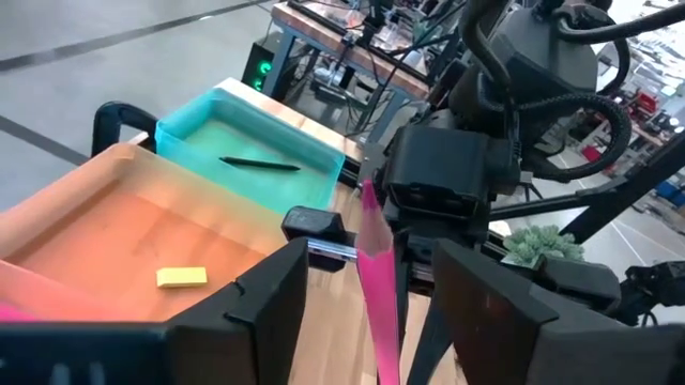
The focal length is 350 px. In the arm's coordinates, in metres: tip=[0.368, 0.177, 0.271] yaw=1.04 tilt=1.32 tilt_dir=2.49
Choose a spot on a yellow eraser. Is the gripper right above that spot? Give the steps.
Yellow eraser: at (182, 277)
Spot straight below the gripper: below the image
Gap right in the image ~ -0.082 m
Gap up in the image ~ 0.175 m
Image right, in the arm's axes = (cos(yaw), sin(yaw)) = (cos(1.04), sin(1.04)) = (0.506, 0.862)
Image up, in the arm's axes = (-sin(yaw), cos(yaw)) = (-0.862, 0.506)
Move = gap right * image right + gap up * image up = -0.082 * (0.506, 0.862) + 0.175 * (-0.862, 0.506) = (-0.192, 0.018) m
Goal = tip + move = (0.368, 0.177) + (-0.192, 0.018) = (0.176, 0.195) m
Length of the move = sqrt((-0.192)**2 + 0.018**2) = 0.193 m
Lined up (within 0.02 m)? 0.193 >= 0.02, so no
